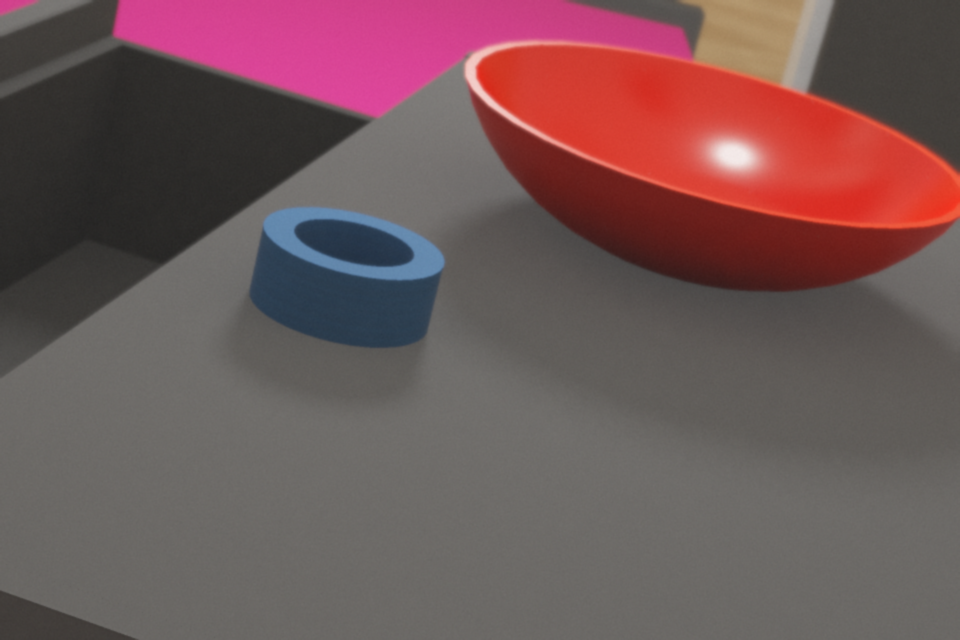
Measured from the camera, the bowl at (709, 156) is 77.4 centimetres away.
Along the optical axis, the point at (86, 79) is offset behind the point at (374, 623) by 42.2 centimetres.
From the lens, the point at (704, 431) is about 58.4 centimetres away.
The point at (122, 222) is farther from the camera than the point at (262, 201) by 25.2 centimetres.
